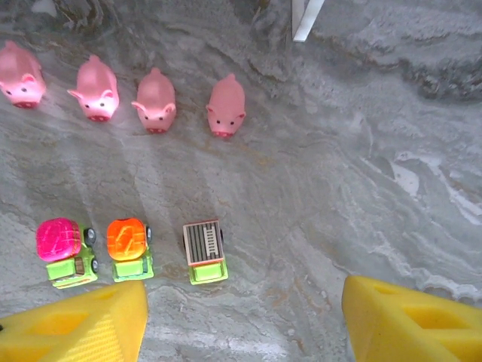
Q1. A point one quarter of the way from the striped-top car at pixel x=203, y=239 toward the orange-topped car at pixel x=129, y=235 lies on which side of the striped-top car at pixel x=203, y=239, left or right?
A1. left

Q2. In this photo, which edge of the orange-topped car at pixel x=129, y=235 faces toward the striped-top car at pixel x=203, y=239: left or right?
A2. right

